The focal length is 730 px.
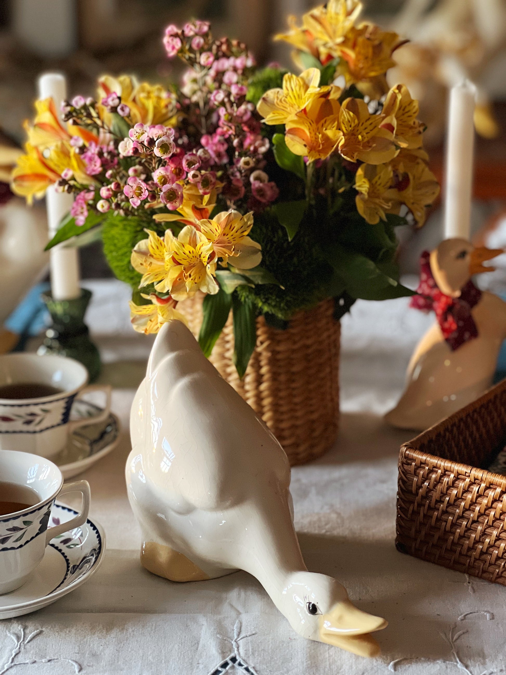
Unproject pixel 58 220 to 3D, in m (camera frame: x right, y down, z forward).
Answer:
(-0.23, -0.14, 0.85)

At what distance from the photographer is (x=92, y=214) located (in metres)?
0.69

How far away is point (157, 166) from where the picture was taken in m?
0.58

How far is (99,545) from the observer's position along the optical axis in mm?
562

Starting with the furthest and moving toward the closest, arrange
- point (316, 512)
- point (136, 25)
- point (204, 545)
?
point (136, 25), point (316, 512), point (204, 545)

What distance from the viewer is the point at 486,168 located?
2.92 meters

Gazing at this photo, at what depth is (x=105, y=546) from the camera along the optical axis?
1.95 ft

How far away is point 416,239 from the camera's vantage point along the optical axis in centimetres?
301

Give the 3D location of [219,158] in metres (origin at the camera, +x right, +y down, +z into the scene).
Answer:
(-0.03, -0.15, 0.63)

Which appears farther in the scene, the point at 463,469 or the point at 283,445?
the point at 283,445

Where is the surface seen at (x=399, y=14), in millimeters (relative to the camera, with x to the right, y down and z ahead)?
(578, -1274, 2898)

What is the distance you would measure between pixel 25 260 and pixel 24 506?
534mm

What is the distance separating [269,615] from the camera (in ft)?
1.71

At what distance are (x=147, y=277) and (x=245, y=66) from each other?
271mm

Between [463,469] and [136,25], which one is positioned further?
[136,25]

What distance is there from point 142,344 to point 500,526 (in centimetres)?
64

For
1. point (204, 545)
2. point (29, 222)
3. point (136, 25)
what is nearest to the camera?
point (204, 545)

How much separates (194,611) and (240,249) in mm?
264

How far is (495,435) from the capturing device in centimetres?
69

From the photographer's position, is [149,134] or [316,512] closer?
[149,134]

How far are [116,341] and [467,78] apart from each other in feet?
1.93

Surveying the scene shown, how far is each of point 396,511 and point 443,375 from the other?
0.76 feet

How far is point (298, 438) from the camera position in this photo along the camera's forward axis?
733 mm
